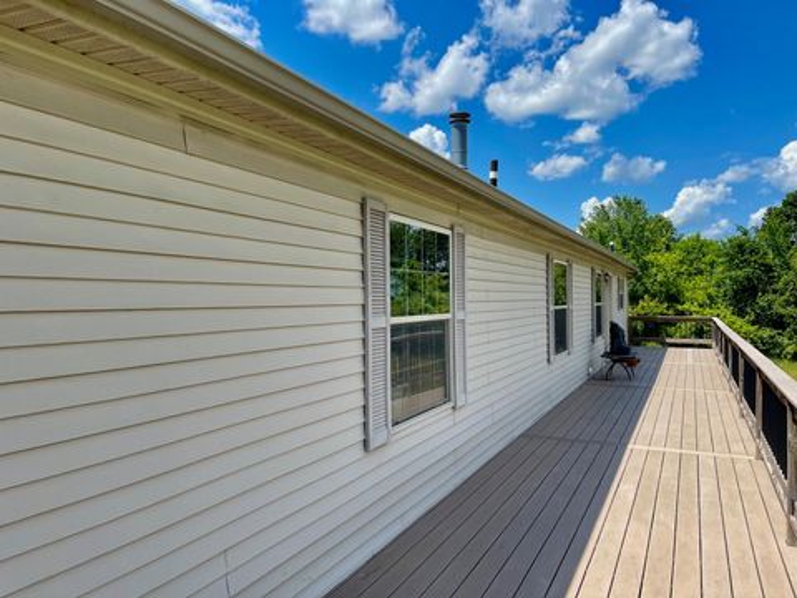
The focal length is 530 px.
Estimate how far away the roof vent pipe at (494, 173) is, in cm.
639.1
